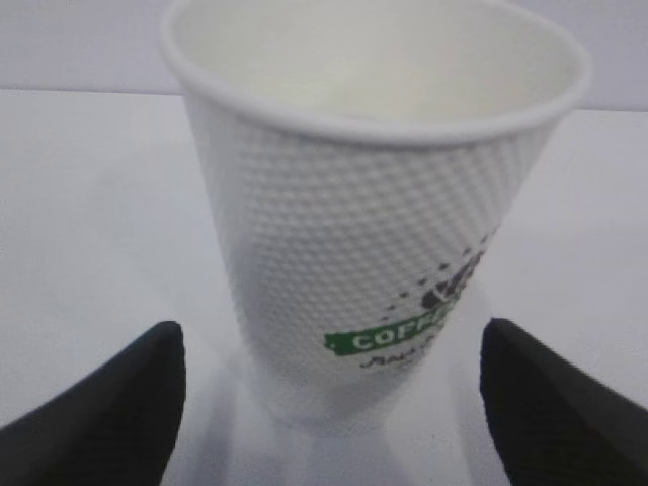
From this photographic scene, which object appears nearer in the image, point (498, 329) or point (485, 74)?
point (498, 329)

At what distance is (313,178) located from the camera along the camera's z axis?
8.0 centimetres

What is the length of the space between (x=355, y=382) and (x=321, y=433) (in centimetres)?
4.0

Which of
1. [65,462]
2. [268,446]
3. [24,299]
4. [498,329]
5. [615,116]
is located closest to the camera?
[65,462]

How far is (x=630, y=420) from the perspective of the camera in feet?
0.24

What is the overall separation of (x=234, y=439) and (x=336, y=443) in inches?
1.26

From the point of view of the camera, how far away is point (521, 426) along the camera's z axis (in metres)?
0.09

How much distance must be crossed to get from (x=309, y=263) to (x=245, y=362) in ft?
0.32

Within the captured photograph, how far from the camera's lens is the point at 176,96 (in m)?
0.34

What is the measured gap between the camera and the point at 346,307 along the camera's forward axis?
10.2cm

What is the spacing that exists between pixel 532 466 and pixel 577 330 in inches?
5.24

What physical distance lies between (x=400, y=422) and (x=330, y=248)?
0.10 m

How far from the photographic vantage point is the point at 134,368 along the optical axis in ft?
0.29

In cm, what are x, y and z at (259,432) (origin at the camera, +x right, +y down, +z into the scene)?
(-2.0, 6.5, 15.9)

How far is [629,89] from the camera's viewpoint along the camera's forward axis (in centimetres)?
36.2

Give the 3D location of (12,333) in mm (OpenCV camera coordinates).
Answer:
(-113, 39, 182)

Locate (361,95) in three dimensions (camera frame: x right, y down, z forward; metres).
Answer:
(0.012, -0.040, 0.152)

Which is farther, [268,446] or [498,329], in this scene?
[268,446]

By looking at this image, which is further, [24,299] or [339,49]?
[24,299]

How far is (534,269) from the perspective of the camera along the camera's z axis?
22.7 centimetres

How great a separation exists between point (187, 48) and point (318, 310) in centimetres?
6.1

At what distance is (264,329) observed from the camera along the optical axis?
12.4cm

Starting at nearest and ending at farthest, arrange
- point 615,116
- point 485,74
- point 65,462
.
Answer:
1. point 65,462
2. point 485,74
3. point 615,116
